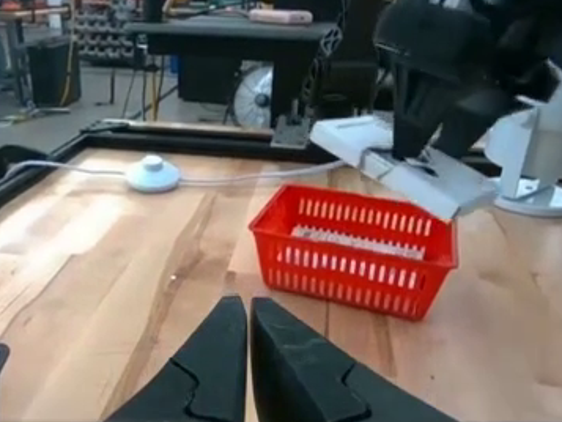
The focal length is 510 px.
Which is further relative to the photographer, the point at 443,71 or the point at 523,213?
the point at 523,213

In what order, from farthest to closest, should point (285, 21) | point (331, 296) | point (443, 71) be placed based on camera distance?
1. point (285, 21)
2. point (331, 296)
3. point (443, 71)

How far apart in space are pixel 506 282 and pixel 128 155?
1.707 feet

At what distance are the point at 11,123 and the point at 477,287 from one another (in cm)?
338.4

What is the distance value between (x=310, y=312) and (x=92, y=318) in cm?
17.9

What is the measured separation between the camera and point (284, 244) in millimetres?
426

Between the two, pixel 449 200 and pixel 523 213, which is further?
pixel 523 213

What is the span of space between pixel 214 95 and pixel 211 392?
3.31m

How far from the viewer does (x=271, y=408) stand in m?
0.08

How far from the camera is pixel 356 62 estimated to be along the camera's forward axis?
2.192 feet

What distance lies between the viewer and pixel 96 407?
0.32m

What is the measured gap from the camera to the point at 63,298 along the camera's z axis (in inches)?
16.19

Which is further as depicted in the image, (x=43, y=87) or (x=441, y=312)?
(x=43, y=87)

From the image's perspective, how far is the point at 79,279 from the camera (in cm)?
43.8

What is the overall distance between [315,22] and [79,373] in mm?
997

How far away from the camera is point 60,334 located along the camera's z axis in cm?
37.0

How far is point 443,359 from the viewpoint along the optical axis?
15.32 inches

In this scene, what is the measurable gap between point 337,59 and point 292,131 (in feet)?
0.57

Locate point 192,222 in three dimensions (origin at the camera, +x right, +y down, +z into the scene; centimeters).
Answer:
(-9.9, 1.3, 55.8)

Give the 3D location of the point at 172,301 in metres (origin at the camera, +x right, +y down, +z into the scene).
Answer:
(-0.092, 0.076, 0.420)

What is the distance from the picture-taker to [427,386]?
0.36 meters

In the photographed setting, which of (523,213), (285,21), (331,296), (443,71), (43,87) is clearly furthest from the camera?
(43,87)

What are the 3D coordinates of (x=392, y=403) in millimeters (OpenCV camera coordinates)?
(13, 24, 64)
